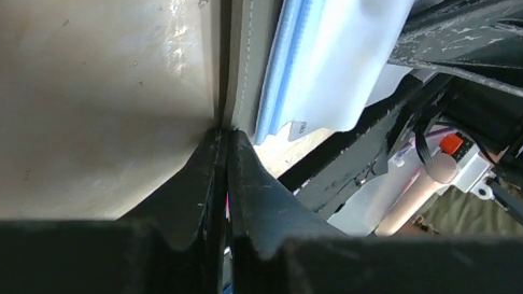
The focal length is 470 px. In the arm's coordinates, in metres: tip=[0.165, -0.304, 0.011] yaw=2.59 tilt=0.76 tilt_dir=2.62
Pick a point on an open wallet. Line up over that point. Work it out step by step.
Open wallet: pixel (256, 8)
Going straight down, the gripper lands at: (217, 137)
Offset right in the picture: about 0.005 m
Offset up in the picture: about 0.055 m
Picture right, in the arm's axes = (cos(yaw), sin(yaw)) = (cos(2.59), sin(2.59)) = (-0.852, 0.524)
Picture up, in the arm's axes = (-sin(yaw), cos(yaw)) = (-0.524, -0.852)
Move = offset right * picture right + offset up * picture up = 0.005 * (-0.852, 0.524) + 0.055 * (-0.524, -0.852) = (-0.033, -0.044) m
Goal = tip + move = (0.165, -0.304) + (-0.033, -0.044) = (0.132, -0.348) m
Length of the move = sqrt((-0.033)^2 + (-0.044)^2) = 0.055 m
Lined up to begin with (within 0.02 m)? 0.055 >= 0.02, so no
